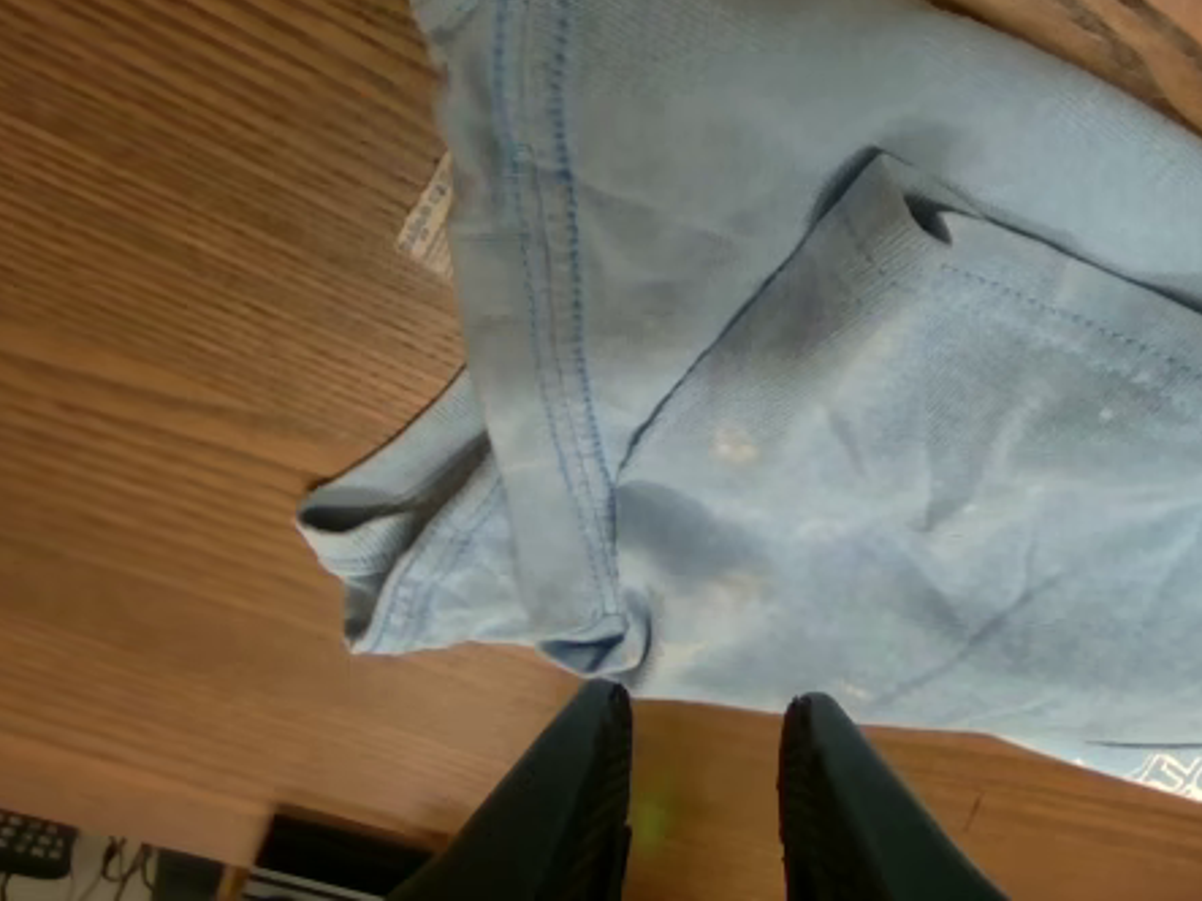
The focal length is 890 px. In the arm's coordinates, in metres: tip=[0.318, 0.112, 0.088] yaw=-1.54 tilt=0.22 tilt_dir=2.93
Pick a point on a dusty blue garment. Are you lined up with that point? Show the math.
Dusty blue garment: at (983, 424)
Going straight down, the gripper lands at: (733, 304)
Error right in the image ~ 0.048 m
Error up in the image ~ -0.021 m
Image right, in the arm's axes = (cos(yaw), sin(yaw)) = (cos(-1.54), sin(-1.54)) = (0.031, -1.000)
Image up, in the arm's axes = (-sin(yaw), cos(yaw)) = (1.000, 0.031)
Move = error right * image right + error up * image up = 0.048 * (0.031, -1.000) + (-0.021) * (1.000, 0.031) = (-0.020, -0.049) m
New position = tip + move = (0.318, 0.112) + (-0.020, -0.049) = (0.298, 0.063) m
Length of the move = sqrt((-0.020)**2 + (-0.049)**2) = 0.053 m
Lined up (within 0.02 m)? 0.053 >= 0.02, so no
